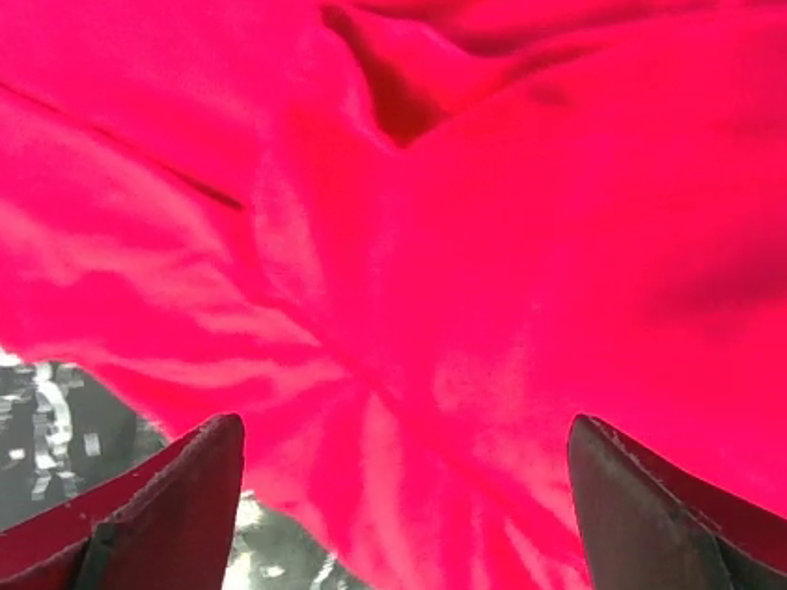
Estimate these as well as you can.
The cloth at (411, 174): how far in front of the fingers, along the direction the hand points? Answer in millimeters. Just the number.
79
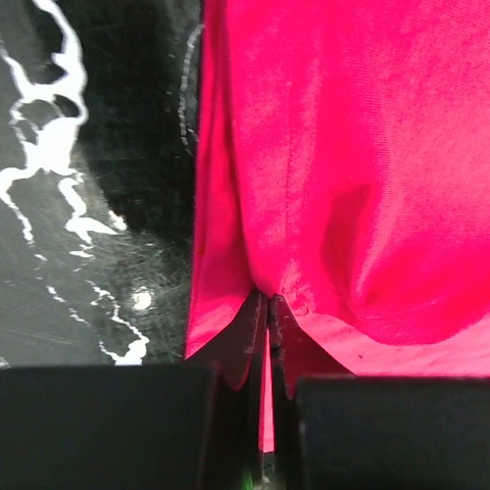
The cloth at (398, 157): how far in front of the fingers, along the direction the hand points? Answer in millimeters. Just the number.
27
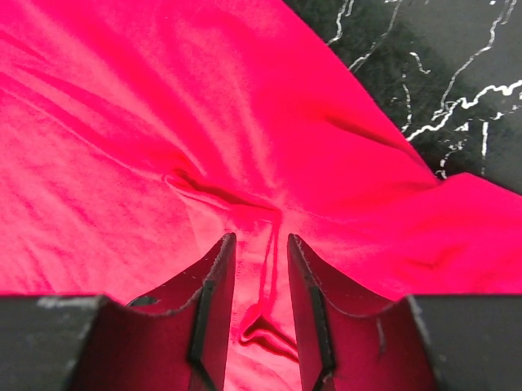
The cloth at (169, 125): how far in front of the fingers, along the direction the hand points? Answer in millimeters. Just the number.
68
